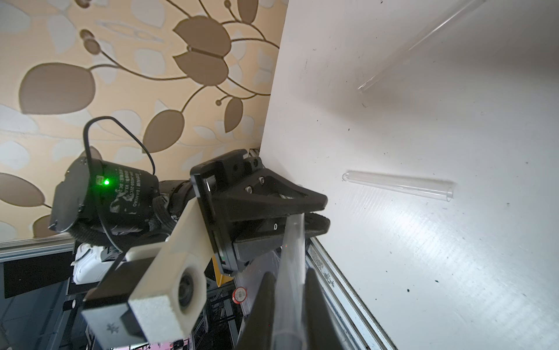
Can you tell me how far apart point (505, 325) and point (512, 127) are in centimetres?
17.0

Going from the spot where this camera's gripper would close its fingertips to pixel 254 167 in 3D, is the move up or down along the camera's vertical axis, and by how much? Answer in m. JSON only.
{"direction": "up", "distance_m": 0.055}

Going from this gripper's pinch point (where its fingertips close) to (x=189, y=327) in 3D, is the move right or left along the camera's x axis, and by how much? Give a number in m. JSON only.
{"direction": "left", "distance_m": 0.052}

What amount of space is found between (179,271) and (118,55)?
534mm

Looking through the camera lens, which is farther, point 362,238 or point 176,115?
point 176,115

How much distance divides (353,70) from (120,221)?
14.03 inches

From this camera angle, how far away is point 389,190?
0.270m

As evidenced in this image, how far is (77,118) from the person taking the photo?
455mm

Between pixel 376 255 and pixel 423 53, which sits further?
pixel 376 255

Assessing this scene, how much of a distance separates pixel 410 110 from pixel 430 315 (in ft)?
0.758

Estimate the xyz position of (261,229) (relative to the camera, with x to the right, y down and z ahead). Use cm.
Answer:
(-1.9, 4.7, 17.1)

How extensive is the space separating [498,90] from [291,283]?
0.245m

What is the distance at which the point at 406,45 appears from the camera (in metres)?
0.248

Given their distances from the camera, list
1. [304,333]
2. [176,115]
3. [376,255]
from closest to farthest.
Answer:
[304,333], [376,255], [176,115]

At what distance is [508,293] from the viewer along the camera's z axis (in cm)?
17.9

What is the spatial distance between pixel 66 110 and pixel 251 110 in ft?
1.426

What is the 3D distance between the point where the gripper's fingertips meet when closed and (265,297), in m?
0.021

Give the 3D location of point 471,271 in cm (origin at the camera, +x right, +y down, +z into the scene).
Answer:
(19.1, 9.6, 20.0)

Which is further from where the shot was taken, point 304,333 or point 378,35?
point 378,35

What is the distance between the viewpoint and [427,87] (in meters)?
0.229

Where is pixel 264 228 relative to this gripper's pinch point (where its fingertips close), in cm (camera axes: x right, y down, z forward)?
(-1.8, -0.4, 7.6)

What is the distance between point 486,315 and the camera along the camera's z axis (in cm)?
19.1

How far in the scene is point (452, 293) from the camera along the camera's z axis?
0.701ft

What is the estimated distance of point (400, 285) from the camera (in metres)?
0.260

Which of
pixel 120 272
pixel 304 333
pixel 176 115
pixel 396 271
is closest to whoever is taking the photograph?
pixel 304 333

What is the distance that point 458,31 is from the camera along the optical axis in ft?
0.671

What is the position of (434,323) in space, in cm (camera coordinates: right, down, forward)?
(17.5, 16.6, 22.8)
